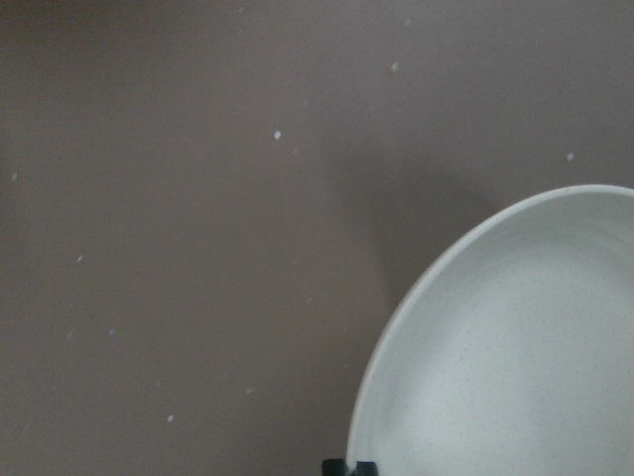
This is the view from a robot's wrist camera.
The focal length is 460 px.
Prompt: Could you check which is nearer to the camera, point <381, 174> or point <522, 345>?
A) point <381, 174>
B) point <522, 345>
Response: B) point <522, 345>

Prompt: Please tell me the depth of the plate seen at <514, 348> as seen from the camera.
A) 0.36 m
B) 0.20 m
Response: B) 0.20 m

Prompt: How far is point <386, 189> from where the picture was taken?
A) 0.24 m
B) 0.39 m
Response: A) 0.24 m

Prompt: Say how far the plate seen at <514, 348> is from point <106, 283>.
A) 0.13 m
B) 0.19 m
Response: B) 0.19 m

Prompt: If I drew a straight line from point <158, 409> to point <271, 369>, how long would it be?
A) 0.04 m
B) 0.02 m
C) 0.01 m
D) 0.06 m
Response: D) 0.06 m

